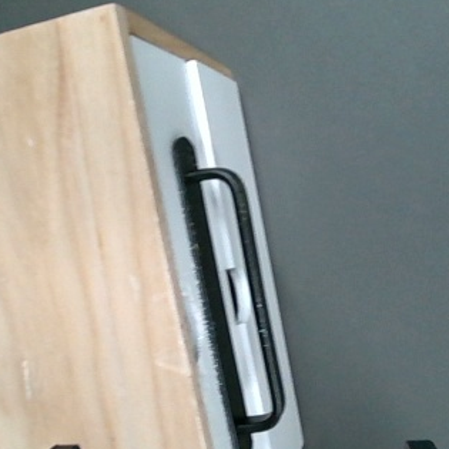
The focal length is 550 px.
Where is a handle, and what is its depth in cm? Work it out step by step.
Position in the image: (245, 424)
Endpoints: (209, 168), (264, 431)
Size in the image = √((264 - 209)² + (431 - 168)²) = 269 px
Real size ≈ 16.8 cm
Depth = focal length · real size / size in the image = 550 · 16.8 / 269 = 34.3 cm
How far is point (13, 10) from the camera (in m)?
0.499
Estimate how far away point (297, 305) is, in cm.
49.5
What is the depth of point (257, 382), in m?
0.367
